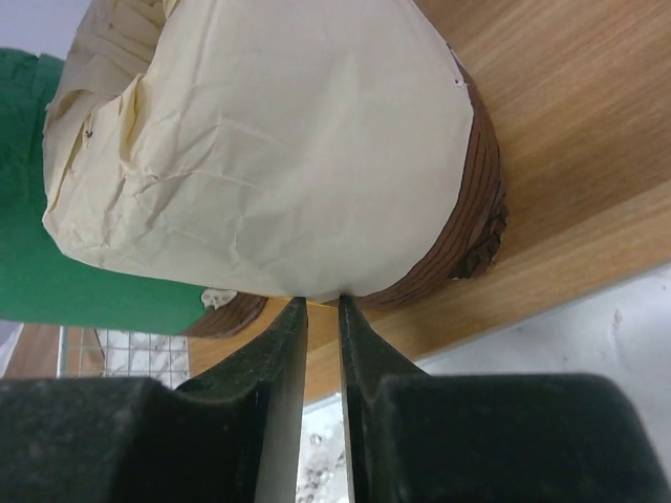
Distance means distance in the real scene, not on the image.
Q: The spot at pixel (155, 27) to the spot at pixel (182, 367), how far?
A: Close to 22.6 cm.
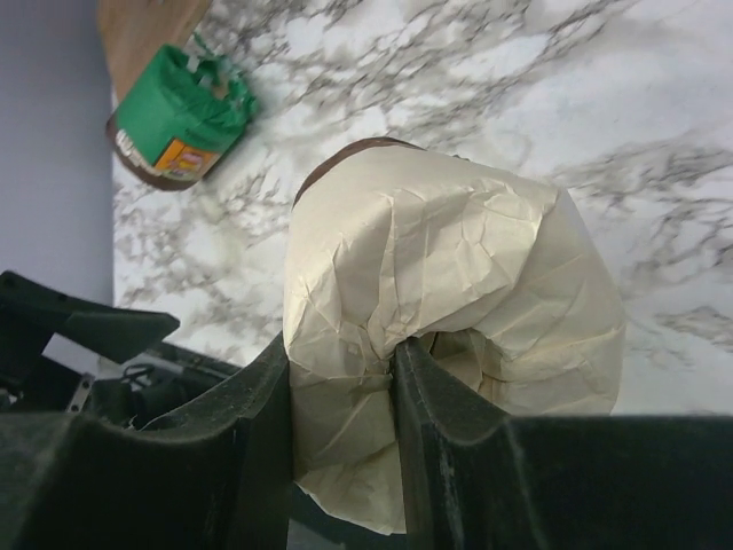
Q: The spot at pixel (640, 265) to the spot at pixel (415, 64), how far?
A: Close to 23.3 cm.
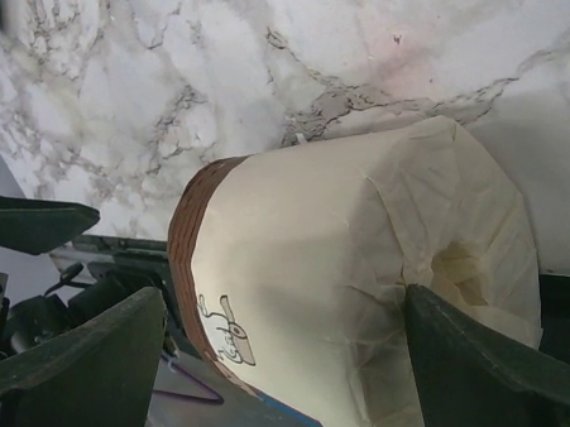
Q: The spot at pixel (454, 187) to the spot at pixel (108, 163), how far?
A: Close to 37.1 cm.
